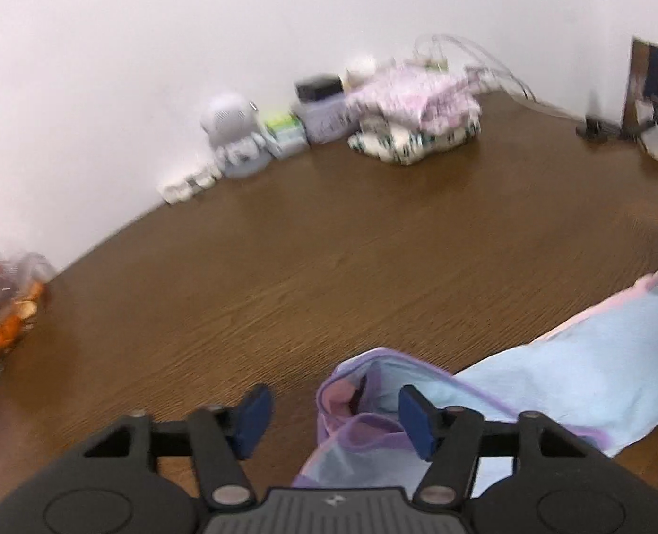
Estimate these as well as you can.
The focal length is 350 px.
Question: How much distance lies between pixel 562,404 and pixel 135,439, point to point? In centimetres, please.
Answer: That's roughly 19 centimetres.

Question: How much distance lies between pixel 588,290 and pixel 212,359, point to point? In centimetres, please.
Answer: That's roughly 27 centimetres.

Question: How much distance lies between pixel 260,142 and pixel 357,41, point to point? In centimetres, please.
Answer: That's roughly 28 centimetres.

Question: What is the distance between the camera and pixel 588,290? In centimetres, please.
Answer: Approximately 19 centimetres.

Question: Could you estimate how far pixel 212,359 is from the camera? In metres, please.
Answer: 0.23 metres from the camera.

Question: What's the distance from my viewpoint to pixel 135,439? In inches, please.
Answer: It's 3 inches away.

